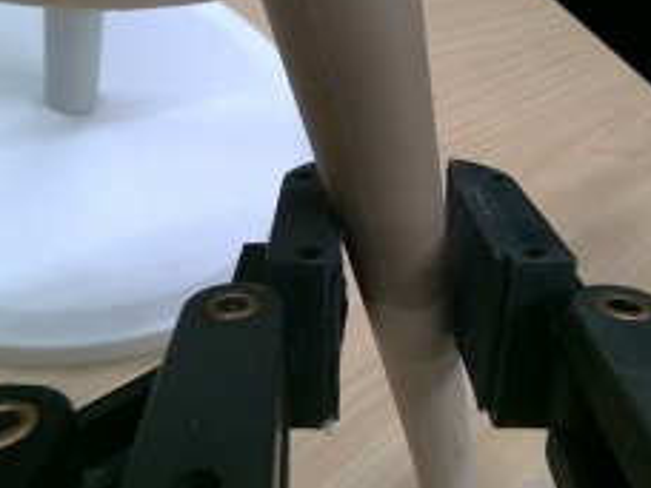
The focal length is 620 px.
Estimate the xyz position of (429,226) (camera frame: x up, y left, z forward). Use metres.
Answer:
(0.002, -0.015, 0.087)

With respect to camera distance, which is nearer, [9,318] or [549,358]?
[549,358]

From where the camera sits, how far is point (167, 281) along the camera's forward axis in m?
0.211

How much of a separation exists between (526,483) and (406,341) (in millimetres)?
150

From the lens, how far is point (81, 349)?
18.9cm

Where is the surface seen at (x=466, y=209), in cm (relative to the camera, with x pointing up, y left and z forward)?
(0.5, -2.0, 8.8)

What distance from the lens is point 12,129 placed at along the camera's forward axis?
224 mm

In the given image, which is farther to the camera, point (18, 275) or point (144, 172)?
point (144, 172)

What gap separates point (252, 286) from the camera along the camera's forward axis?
3.06 inches

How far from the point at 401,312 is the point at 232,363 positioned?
40mm

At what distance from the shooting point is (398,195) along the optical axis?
8.1cm

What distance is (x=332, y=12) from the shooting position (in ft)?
0.212

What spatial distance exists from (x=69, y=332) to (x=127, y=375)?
0.072 feet

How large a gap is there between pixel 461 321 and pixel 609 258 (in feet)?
0.836

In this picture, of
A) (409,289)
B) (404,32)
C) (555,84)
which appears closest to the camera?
(404,32)

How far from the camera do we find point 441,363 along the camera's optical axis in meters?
0.107

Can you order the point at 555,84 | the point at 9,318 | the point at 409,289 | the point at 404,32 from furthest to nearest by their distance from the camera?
the point at 555,84 > the point at 9,318 > the point at 409,289 > the point at 404,32

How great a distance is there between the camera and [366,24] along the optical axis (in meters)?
0.065

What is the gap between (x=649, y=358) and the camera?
6.1 cm

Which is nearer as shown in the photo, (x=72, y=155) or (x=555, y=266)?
(x=555, y=266)

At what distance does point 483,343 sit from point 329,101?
0.131 ft

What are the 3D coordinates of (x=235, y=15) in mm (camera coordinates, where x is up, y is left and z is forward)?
(115, 45, 310)

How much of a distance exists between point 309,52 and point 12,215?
170 mm
